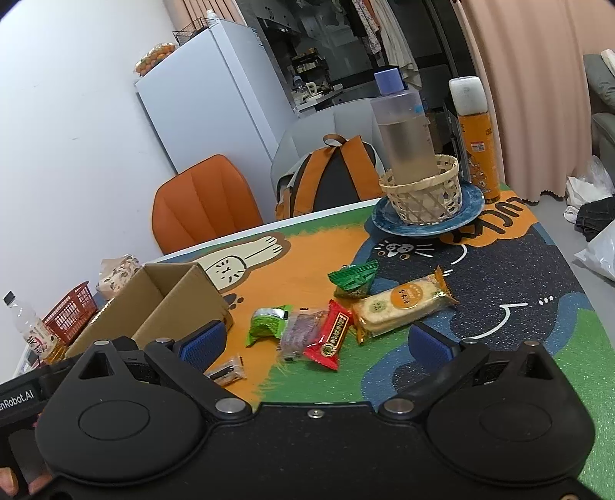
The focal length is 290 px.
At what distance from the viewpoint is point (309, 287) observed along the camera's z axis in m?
0.38

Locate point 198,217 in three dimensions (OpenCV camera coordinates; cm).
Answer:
(-51.2, -16.1, 117.5)

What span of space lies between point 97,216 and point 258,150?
717 millimetres

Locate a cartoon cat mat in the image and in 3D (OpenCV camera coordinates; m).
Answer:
(500, 300), at (0.181, 0.046, 0.237)

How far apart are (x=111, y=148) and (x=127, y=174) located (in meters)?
0.14

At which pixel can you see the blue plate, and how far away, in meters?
[471,204], 0.337 meters

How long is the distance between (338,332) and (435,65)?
3234 mm

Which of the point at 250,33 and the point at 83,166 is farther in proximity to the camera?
the point at 250,33

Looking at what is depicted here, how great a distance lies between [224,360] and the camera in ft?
1.04

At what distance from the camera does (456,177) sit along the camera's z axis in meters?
0.32

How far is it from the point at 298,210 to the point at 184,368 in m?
0.74

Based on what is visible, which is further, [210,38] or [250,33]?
[250,33]

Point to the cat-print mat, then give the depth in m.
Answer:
(519, 277), 0.247 m

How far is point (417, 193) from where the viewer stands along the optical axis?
324 millimetres

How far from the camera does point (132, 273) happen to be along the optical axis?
0.71m

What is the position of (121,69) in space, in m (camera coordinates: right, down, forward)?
(-0.945, -0.897, 0.934)

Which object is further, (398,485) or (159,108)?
(159,108)

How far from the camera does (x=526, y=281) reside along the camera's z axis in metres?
0.24

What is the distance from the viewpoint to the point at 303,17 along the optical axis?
2531 millimetres

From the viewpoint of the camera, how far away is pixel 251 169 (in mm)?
1183
